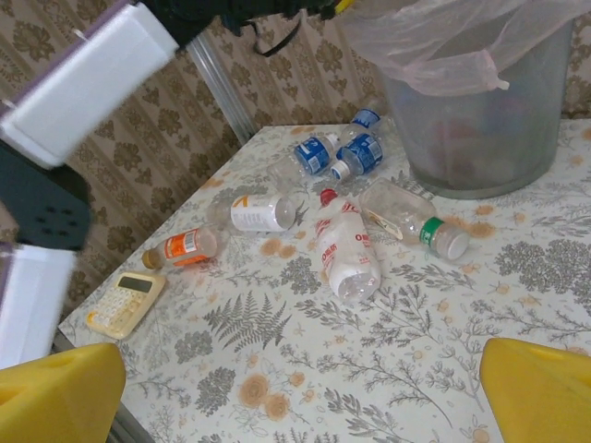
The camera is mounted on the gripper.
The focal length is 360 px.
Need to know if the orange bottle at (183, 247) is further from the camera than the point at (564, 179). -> Yes.
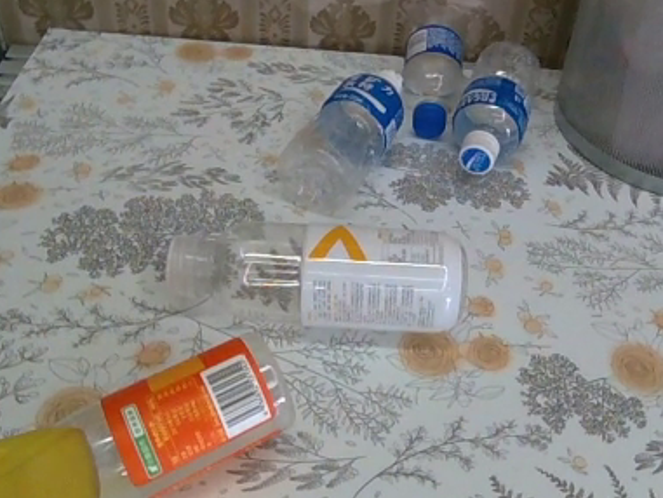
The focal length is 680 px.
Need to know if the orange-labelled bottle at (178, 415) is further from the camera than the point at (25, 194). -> No.
